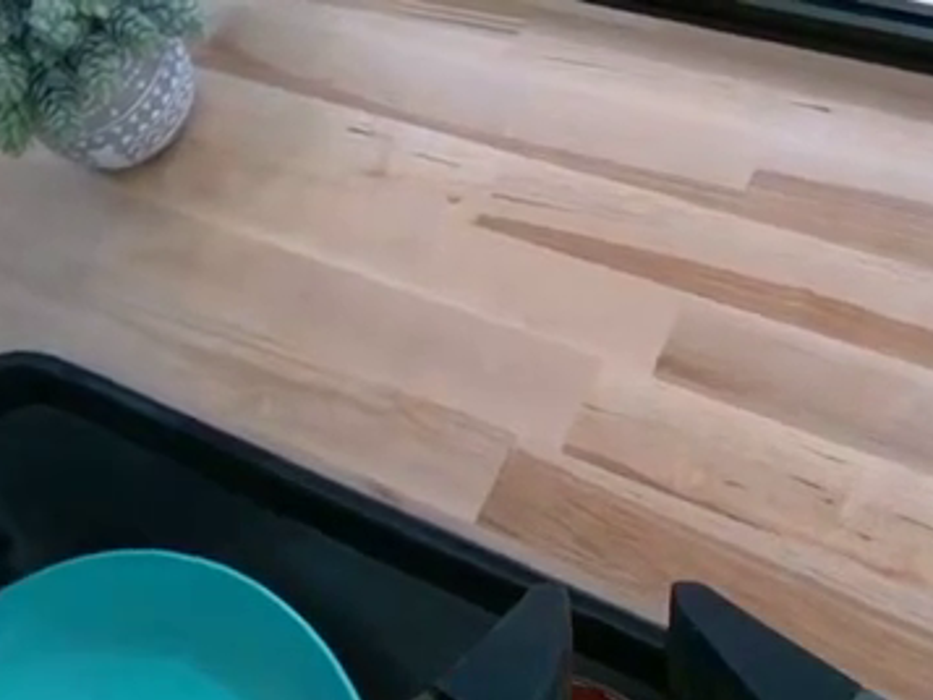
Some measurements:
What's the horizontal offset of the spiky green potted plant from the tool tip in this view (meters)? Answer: left by 0.232 metres
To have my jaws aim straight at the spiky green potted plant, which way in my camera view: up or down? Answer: up
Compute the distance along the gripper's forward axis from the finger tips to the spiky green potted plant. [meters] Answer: around 0.329 metres
